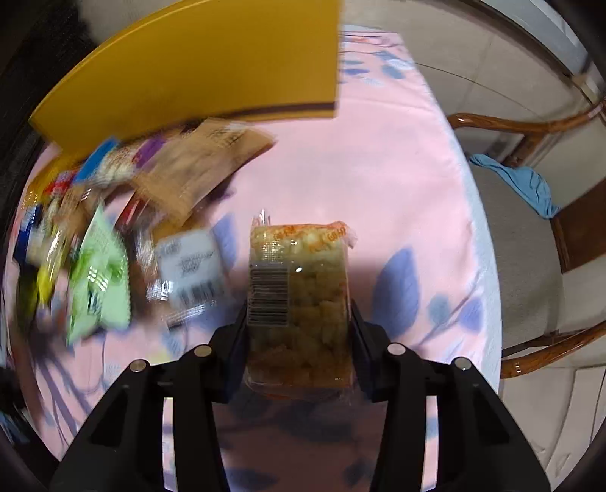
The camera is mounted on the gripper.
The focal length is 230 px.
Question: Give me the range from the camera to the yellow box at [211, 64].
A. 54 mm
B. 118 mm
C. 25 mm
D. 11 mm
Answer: B

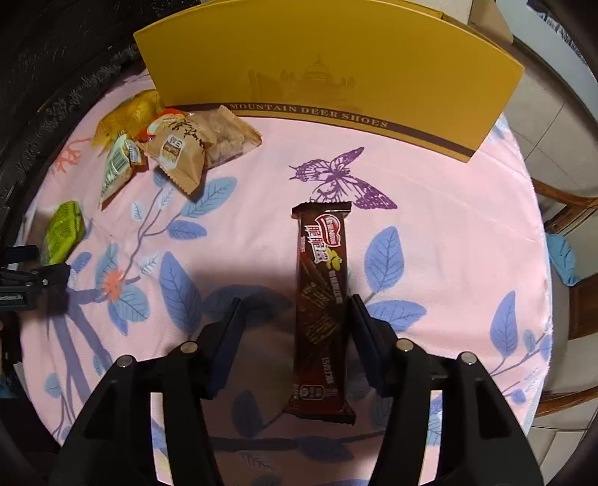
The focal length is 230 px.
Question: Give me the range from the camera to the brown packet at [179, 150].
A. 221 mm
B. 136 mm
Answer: B

